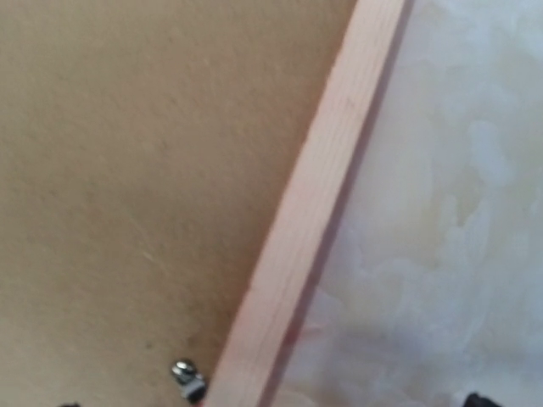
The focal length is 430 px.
Quick one: depth of point [383, 349]? Round it. Answer: 0.14 m
what depth is point [474, 195] at
Round it. Answer: 0.15 m
How far away from the viewer does point [479, 334] sit? Round it. Answer: 0.14 m
I'd like the distance from the camera to point [178, 109]. Round it. Answer: 0.15 m
From this vantage point, how far off is point [416, 96]? Round it. Answer: 0.15 m
Please estimate how far point [387, 90] lies from point [464, 129]. Round it. Answer: 0.03 m
